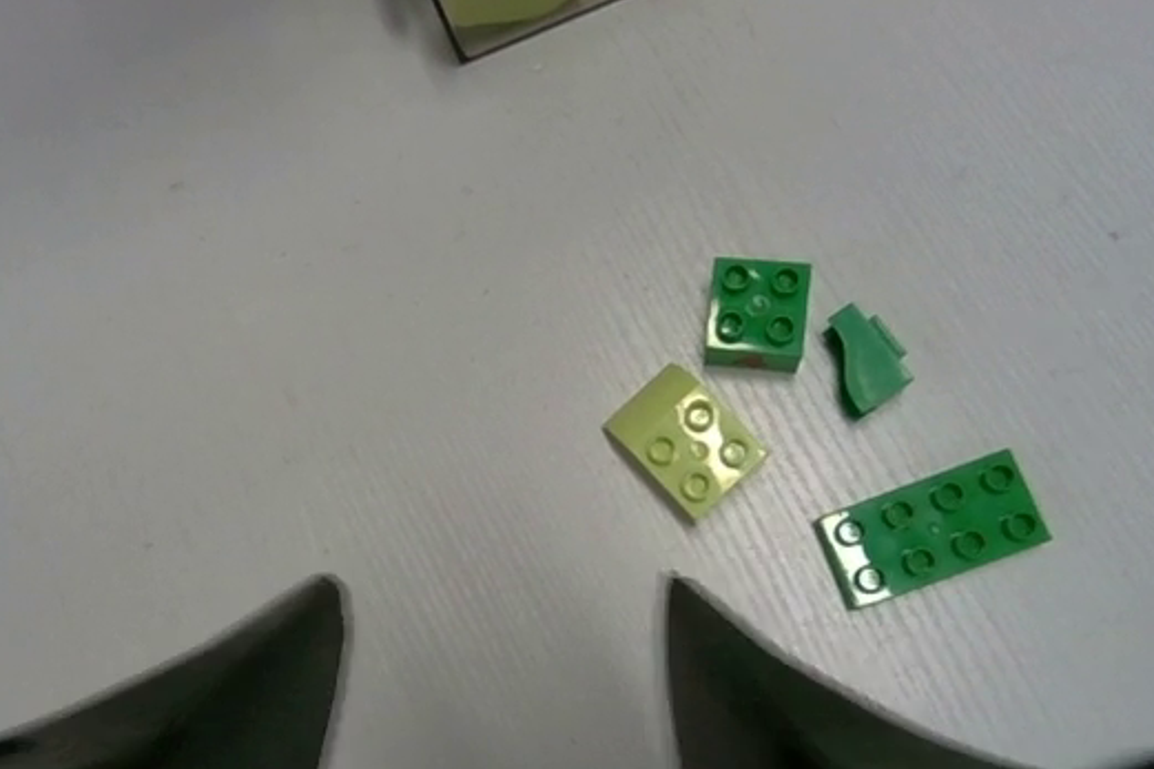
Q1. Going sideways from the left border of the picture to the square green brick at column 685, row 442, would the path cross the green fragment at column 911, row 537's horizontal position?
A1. no

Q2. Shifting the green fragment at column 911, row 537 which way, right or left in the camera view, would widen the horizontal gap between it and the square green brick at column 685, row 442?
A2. right

